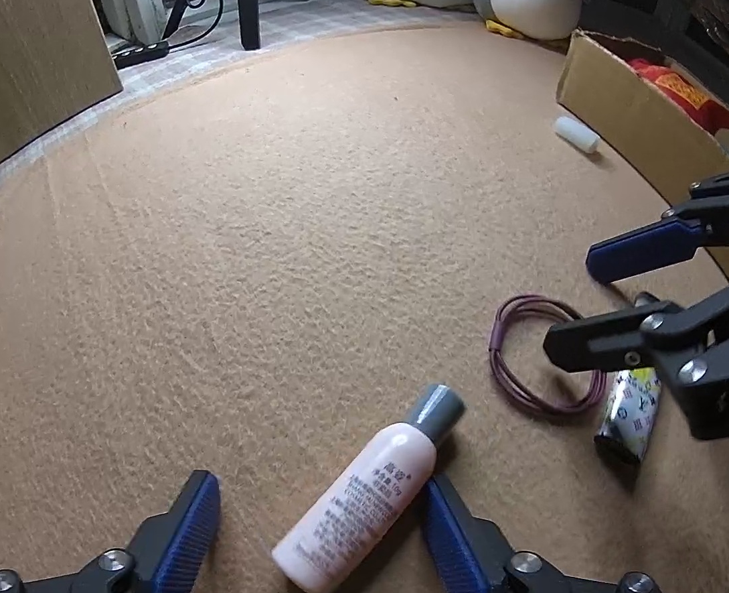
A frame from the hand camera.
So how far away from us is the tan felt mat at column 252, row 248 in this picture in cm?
16.9 cm.
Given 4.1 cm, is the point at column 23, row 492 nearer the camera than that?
Nope.
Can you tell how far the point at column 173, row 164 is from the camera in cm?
20.3 cm.
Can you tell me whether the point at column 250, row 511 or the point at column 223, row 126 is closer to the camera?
The point at column 250, row 511.
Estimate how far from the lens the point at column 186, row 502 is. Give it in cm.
8.9 cm.
